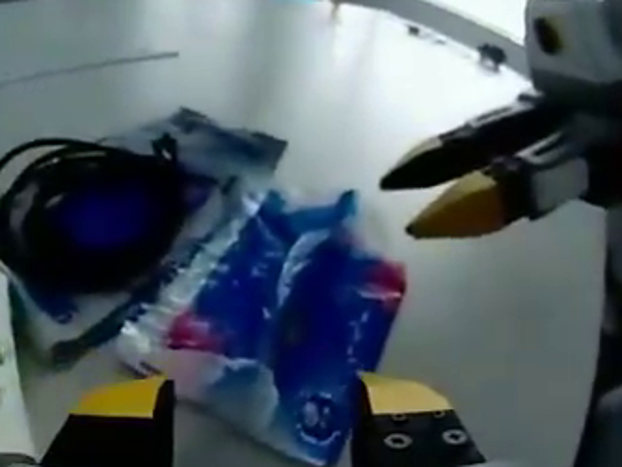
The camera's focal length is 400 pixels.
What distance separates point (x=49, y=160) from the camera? approx. 0.200 meters
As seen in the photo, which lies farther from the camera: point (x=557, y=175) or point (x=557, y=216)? point (x=557, y=216)
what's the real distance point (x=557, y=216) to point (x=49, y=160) approx. 0.498 meters
